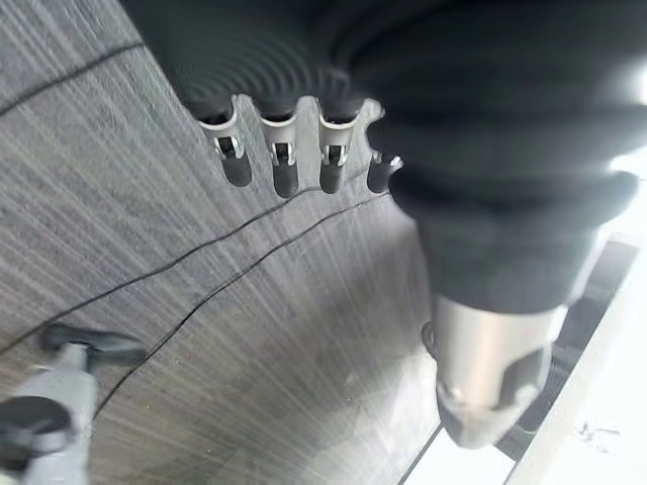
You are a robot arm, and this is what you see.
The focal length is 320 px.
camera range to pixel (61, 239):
58 cm.
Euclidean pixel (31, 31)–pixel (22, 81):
7 cm.
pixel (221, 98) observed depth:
8 cm.
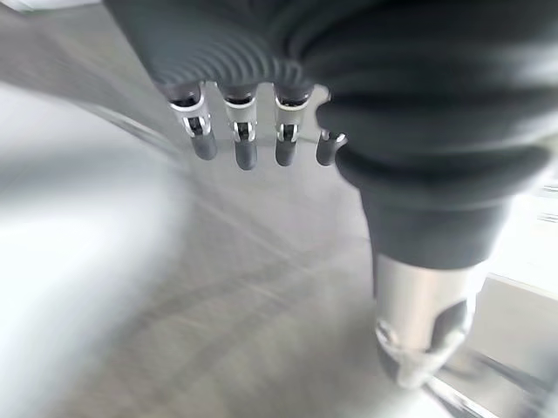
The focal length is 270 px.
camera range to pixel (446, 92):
5 cm.
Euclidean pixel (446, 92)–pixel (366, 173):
2 cm.
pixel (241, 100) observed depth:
14 cm.
